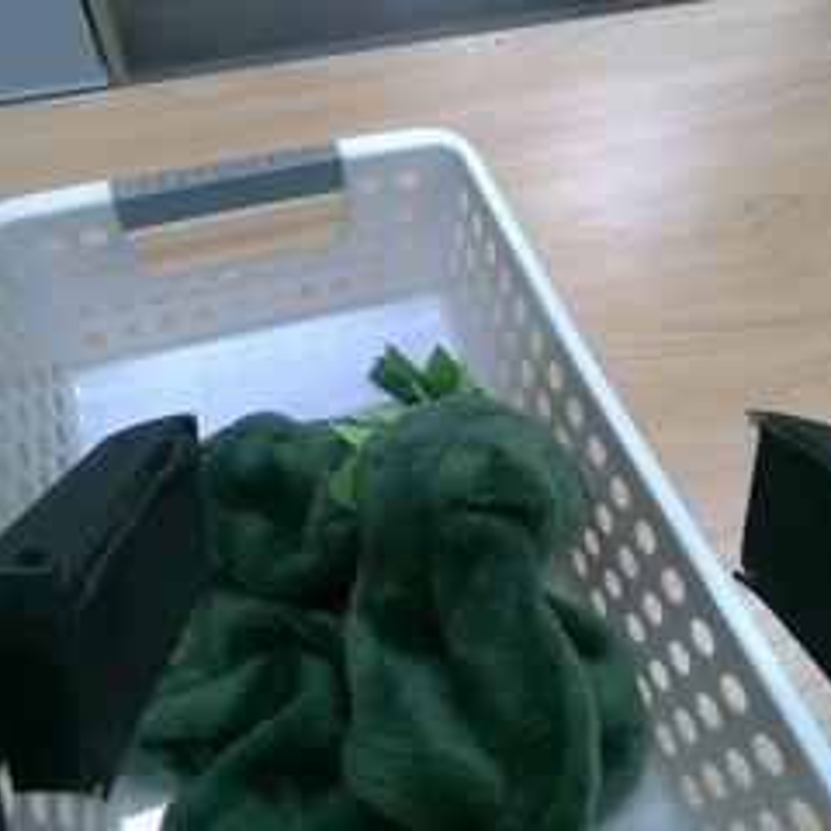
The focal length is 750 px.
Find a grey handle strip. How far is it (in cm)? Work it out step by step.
Position in the image: (271, 178)
Edge pixels: (115, 207), (339, 164)
Apparent size = sqrt((339 - 115)**2 + (207 - 164)**2) = 228 px
True size ~ 7.7 cm
Depth = focal length * true size / apparent size = 750 * 7.7 / 228 = 25.3 cm
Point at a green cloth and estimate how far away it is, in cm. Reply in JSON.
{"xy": [396, 694], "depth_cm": 15.5}
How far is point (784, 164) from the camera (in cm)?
38.5
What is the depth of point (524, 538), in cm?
16.3
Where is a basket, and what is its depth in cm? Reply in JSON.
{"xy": [109, 341], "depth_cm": 28.9}
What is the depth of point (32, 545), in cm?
6.7
